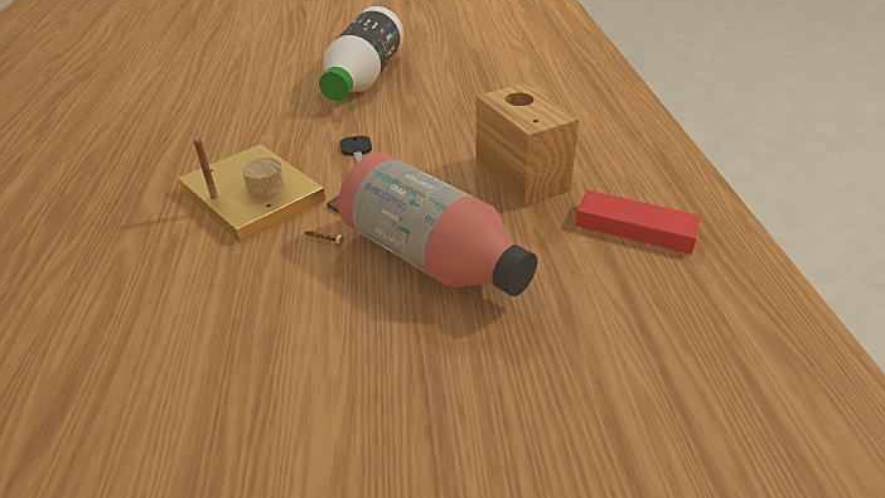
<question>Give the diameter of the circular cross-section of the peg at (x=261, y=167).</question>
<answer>about 30 mm</answer>
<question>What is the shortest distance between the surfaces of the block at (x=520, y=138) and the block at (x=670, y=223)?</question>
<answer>about 21 mm</answer>
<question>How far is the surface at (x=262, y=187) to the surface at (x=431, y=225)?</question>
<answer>about 164 mm</answer>
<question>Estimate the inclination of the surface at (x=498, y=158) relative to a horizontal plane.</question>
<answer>about 90 degrees</answer>
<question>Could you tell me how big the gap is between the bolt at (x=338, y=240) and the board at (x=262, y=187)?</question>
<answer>about 26 mm</answer>
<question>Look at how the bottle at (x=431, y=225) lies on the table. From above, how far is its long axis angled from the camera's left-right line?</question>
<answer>about 42 degrees</answer>
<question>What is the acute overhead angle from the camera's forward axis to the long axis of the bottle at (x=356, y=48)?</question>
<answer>about 14 degrees</answer>
